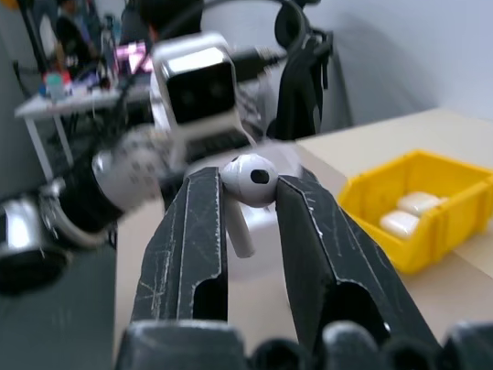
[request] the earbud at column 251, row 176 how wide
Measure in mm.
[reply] ~16 mm
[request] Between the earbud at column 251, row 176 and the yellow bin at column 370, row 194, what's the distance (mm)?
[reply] ~405 mm
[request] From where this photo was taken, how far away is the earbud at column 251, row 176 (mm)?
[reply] ~98 mm
